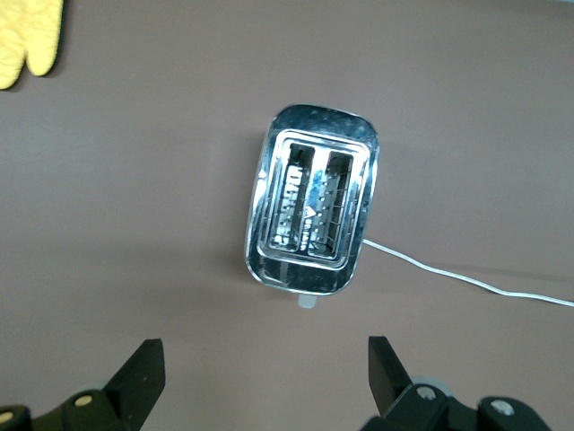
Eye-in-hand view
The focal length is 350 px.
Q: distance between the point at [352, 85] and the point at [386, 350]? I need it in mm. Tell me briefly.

About 581mm, straight-line.

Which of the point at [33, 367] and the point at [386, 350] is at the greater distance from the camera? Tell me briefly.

Looks like the point at [33, 367].

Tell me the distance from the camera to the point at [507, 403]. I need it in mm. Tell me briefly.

Roughly 95mm.

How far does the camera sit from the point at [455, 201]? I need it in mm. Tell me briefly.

I'd estimate 646mm.

